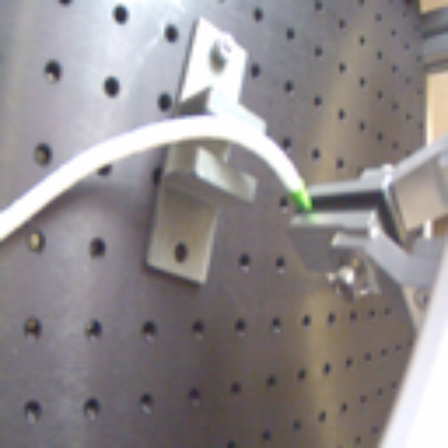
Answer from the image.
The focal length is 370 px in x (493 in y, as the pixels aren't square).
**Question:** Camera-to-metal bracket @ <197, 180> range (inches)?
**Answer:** 5.5

